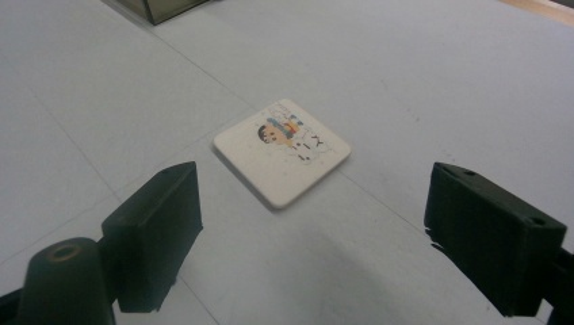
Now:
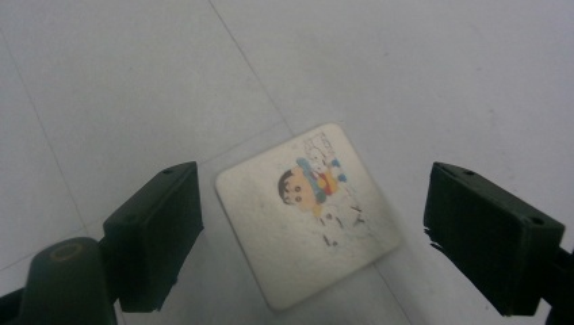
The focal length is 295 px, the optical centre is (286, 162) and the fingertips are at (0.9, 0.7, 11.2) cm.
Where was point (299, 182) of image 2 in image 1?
[272, 130]
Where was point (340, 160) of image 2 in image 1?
[295, 114]
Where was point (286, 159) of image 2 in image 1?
[259, 120]
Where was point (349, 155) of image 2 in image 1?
[301, 111]
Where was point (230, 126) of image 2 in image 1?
[215, 115]
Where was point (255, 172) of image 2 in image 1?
[240, 130]
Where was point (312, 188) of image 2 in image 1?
[281, 132]
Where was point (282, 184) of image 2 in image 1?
[260, 133]
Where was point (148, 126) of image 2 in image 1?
[155, 125]
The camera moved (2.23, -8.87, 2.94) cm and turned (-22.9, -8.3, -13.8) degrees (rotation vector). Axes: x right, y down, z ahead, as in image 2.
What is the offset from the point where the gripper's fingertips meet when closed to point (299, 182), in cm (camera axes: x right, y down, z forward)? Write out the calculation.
Same point in image 1: (272, 130)
Lens distortion: small
Without the rotation = (272, 130) rotated by (22.9, 8.3, 13.8) degrees = (341, 1)
Parallax in y = 1 − 182 = -181 px
Pixels from centre = 1 − 162 = -161 px
Depth = (focal length × move down − pixels from centre × move ahead) ÷ parallax = (295 × (-8.87) − (-161) × 2.94) ÷ (-181) = (-2616.65 − (-473.34)) ÷ (-181) = -2143.31 ÷ (-181) = 11.8 cm
Right of the camera = (x − centre x) × depth ÷ focal length = (299 − 286) × 11.8 ÷ 295 = 0.5 cm
Down from the camera = (y − centre y) × depth ÷ focal length = (182 − 162) × 11.8 ÷ 295 = 0.8 cm
From the fingertips = (right, down, depth) − fingertips = (0.5, 0.8, 11.8) − (0.9, 0.7, 11.2) = (-0.4, 0.1, 0.6) cm
Would the fingertips close on that exact spot? maybe
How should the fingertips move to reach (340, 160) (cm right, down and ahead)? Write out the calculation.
Same point in image 1: (295, 114)
Lens distortion: small
Without the rotation = (295, 114) rotated by (22.9, 8.3, 13.8) degrees = (373, -14)
Parallax in y = -14 − 160 = -174 px
Pixels from centre = -14 − 162 = -176 px
Depth = (focal length × move down − pixels from centre × move ahead) ÷ parallax = (295 × (-8.87) − (-176) × 2.94) ÷ (-174) = (-2616.65 − (-517.44)) ÷ (-174) = -2099.21 ÷ (-174) = 12.1 cm
Right of the camera = (x − centre x) × depth ÷ focal length = (340 − 286) × 12.1 ÷ 295 = 2.2 cm
Down from the camera = (y − centre y) × depth ÷ focal length = (160 − 162) × 12.1 ÷ 295 = -0.1 cm
From the fingertips = (right, down, depth) − fingertips = (2.2, -0.1, 12.1) − (0.9, 0.7, 11.2) = (1.3, -0.8, 0.9) cm
Would the fingertips close on that exact spot? maybe
